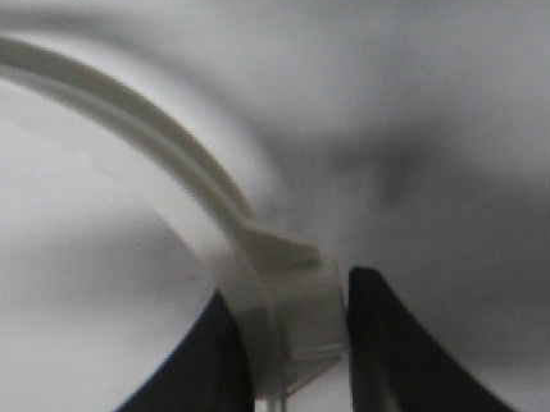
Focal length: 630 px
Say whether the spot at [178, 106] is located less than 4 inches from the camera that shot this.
Nope.
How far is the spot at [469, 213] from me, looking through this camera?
Somewhere near 14.1 centimeters.
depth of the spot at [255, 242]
Maybe 10.5 centimeters.
